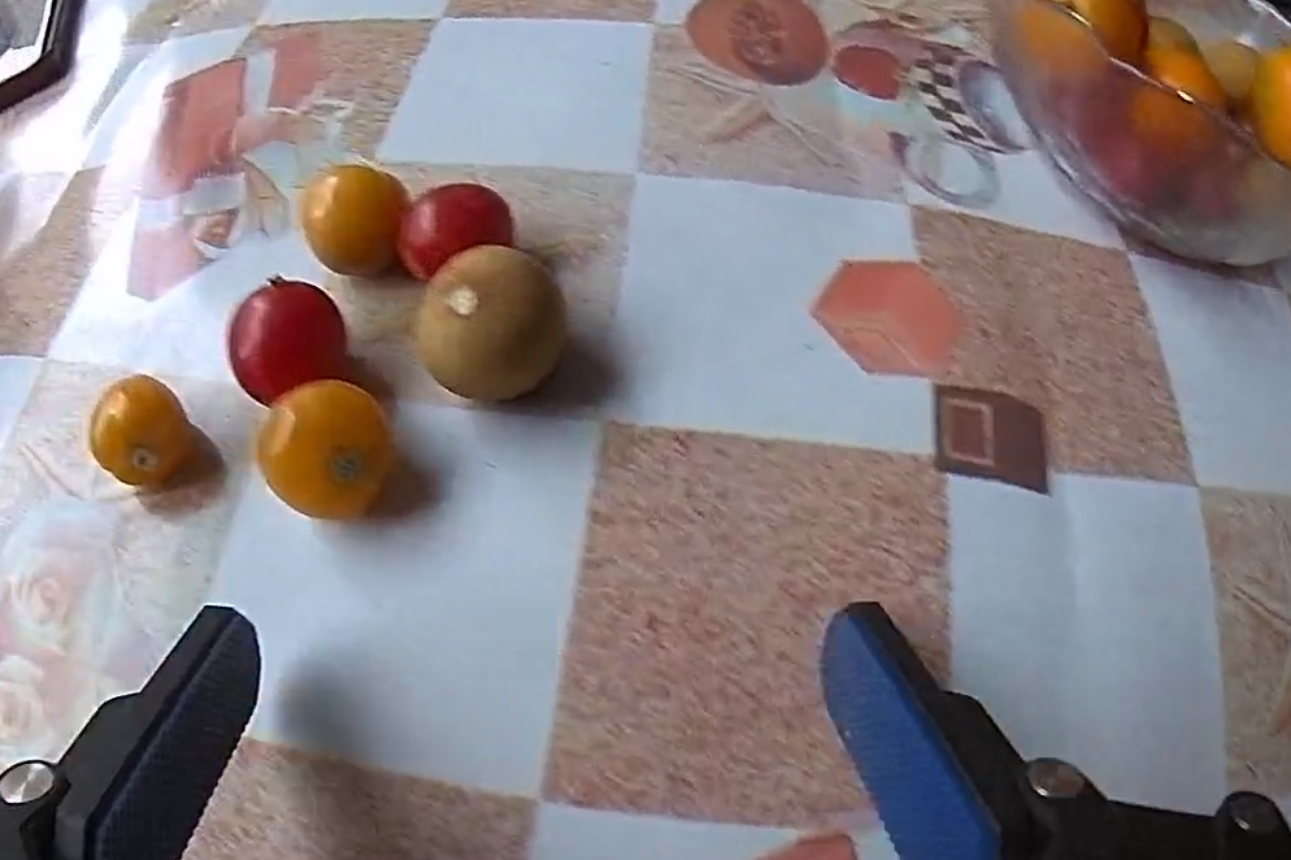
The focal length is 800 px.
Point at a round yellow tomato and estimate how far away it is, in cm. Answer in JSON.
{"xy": [322, 450], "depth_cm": 12.2}
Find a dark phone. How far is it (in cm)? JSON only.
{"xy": [5, 39], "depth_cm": 24.2}
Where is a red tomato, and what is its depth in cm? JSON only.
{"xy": [286, 339], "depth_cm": 13.6}
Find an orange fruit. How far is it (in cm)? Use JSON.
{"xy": [142, 438], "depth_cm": 13.1}
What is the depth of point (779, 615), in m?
0.120
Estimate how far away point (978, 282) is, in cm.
15.3
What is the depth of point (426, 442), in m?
0.142
